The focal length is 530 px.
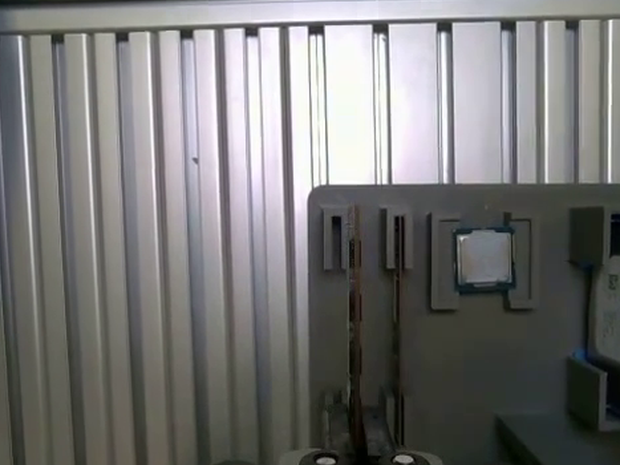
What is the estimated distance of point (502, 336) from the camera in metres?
0.319

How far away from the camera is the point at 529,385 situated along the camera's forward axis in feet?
1.048

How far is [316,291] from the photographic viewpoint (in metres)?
0.321

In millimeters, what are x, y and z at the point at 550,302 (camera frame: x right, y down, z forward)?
(148, 43, 319)

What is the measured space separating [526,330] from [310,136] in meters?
0.179

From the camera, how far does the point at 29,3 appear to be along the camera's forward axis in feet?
1.086

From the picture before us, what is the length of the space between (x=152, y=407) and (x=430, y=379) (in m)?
0.176

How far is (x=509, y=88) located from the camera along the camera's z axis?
0.324 m

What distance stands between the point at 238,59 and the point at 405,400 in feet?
0.766

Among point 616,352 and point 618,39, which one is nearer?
point 616,352

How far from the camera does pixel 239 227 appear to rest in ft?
1.066

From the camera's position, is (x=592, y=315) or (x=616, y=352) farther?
(x=592, y=315)

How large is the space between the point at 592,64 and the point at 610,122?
1.47 inches

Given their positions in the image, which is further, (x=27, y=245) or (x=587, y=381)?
(x=27, y=245)

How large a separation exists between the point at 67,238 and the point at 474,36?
0.919ft

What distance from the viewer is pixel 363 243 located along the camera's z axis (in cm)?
31.8

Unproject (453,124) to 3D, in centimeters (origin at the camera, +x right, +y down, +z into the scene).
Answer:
(8.8, -6.6, 32.4)

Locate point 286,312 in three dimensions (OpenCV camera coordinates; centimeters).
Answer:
(-1.5, 5.0, 32.5)

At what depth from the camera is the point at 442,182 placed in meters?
0.323

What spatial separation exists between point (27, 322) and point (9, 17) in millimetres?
187

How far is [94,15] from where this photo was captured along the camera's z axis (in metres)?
0.326
